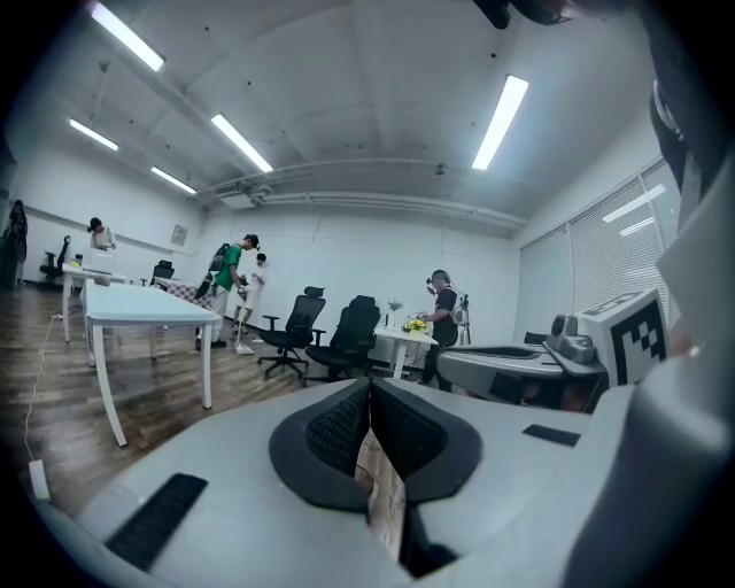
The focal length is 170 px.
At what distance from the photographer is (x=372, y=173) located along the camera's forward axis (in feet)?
9.316

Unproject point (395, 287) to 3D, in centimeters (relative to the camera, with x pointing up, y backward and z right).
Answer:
(11.4, -292.3, 45.2)

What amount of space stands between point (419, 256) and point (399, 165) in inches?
64.08

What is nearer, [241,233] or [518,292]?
[518,292]

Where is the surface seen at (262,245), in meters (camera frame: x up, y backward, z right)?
(1.105, -3.444, -2.392)

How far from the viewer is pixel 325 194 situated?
2.660m

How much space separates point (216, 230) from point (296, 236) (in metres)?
2.840

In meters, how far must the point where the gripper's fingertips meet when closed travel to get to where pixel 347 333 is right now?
1.981

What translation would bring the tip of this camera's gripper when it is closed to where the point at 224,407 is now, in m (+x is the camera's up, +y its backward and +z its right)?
(-0.831, -0.861, -1.138)

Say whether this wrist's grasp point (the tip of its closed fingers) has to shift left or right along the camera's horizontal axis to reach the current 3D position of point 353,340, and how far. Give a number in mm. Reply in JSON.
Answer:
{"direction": "left", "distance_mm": 196}

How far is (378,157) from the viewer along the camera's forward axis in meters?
2.788

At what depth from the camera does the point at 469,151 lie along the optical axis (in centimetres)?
212.0

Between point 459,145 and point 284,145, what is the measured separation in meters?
3.040

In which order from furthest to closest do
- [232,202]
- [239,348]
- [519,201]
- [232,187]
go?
[232,202] > [232,187] > [519,201] > [239,348]

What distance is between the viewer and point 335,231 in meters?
3.224

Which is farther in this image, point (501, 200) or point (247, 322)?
point (247, 322)

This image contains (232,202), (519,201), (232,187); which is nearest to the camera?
(519,201)

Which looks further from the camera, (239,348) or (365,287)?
(365,287)

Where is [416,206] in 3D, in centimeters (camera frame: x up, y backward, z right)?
(140.9, -253.2, 75.1)

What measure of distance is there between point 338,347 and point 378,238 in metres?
2.062

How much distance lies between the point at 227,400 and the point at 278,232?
3355mm

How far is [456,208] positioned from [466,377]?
9.554 ft

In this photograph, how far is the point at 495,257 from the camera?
2682 millimetres

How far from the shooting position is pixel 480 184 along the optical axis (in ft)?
7.950

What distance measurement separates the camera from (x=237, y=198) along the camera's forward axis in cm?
302.2

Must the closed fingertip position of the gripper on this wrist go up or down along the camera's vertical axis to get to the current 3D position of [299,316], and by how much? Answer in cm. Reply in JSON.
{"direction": "down", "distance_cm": 24.5}

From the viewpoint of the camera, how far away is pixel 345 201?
2.756m
